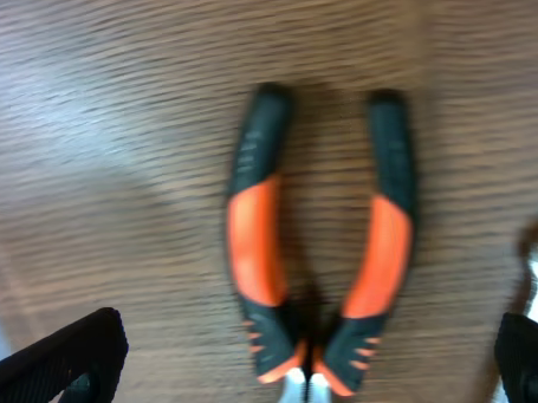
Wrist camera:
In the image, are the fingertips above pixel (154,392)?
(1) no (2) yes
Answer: (2) yes
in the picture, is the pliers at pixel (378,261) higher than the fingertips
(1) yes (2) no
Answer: (1) yes
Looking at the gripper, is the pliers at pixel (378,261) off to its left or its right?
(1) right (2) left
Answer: (1) right
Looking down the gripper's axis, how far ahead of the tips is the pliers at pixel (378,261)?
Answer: 0.6 inches.
